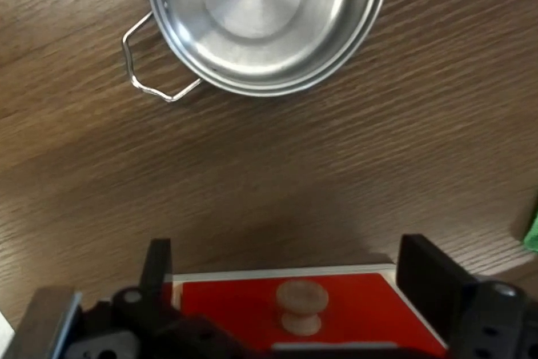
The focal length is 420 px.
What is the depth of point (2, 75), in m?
0.211
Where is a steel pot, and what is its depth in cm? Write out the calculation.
Pixel: (260, 46)
Endpoints: (123, 51), (354, 51)
Size in pixels = 354 - 123 = 231 px
Physical size ≈ 10.9 cm
Depth = focal length × physical size / size in pixels = 420 × 10.9 / 231 = 19.8 cm
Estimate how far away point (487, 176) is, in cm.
23.5
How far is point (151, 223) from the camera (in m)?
0.242
